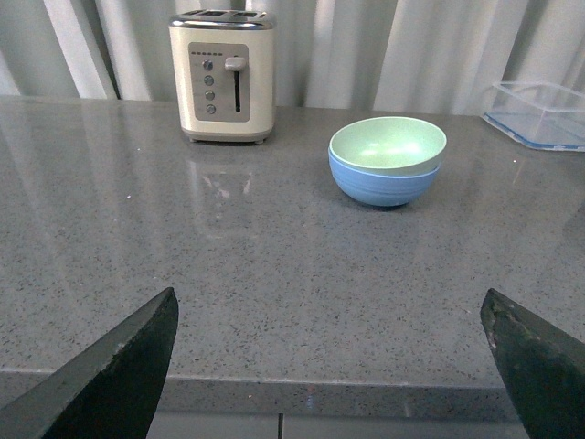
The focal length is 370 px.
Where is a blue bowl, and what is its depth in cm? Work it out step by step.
Position in the image: (375, 189)
Endpoints: (333, 174), (427, 188)
Apparent size = √((427 − 333)² + (188 − 174)²) = 95 px
Physical size ≈ 10.9 cm
Distance = focal length × physical size / apparent size = 370 × 10.9 / 95 = 42.5 cm
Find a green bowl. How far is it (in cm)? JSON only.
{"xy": [390, 145], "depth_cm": 48.6}
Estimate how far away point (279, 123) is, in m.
0.709
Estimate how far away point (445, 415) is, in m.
0.255
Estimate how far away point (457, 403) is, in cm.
24.9
